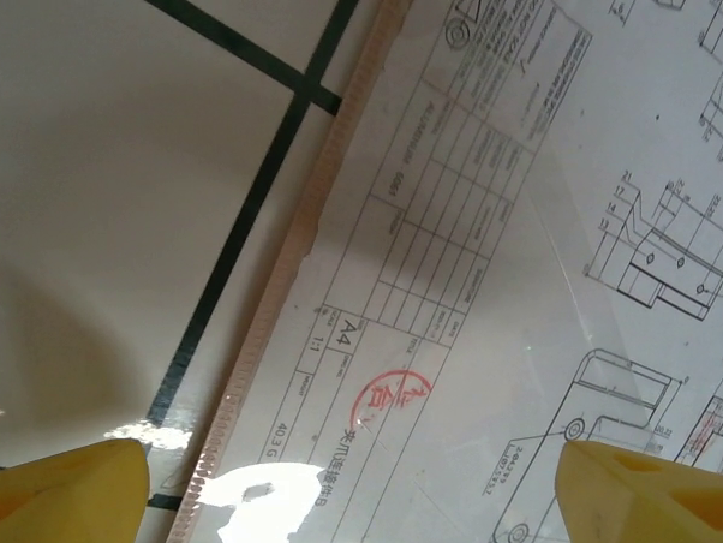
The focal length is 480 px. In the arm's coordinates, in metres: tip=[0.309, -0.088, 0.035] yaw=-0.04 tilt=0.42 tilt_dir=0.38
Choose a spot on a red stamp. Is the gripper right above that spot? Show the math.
Red stamp: at (399, 387)
Going straight down, the gripper lands at: (309, 400)
Gap right in the picture ≈ 0.025 m
Gap up in the picture ≈ -0.001 m
Picture right, in the arm's axes = (cos(yaw), sin(yaw)) = (cos(-0.04), sin(-0.04)) = (0.999, -0.040)
Picture up, in the arm's axes = (-sin(yaw), cos(yaw)) = (0.040, 0.999)
Move = gap right × picture right + gap up × picture up = 0.025 × (0.999, -0.040) + (-0.001) × (0.040, 0.999) = (0.025, -0.002) m
Target = tip + move = (0.309, -0.088) + (0.025, -0.002) = (0.334, -0.090) m
Length of the move = √(0.025² + (-0.002)²) = 0.025 m
Lined up (within 0.02 m)? 0.025 ≥ 0.02, so no
